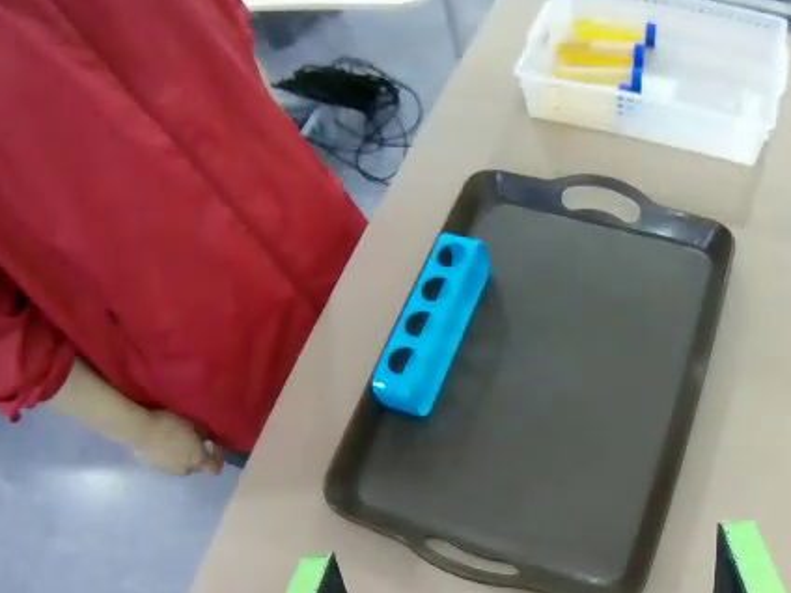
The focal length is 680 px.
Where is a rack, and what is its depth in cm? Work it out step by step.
Location: (431, 321)
Endpoints: (395, 409), (471, 236)
Size in the image = √((471 - 395)² + (409 - 236)²) = 189 px
Real size ≈ 17.6 cm
Distance = focal length · real size / size in the image = 680 · 17.6 / 189 = 63.3 cm
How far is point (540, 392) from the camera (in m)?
0.614
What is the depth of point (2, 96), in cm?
41.1
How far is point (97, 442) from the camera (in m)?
1.737
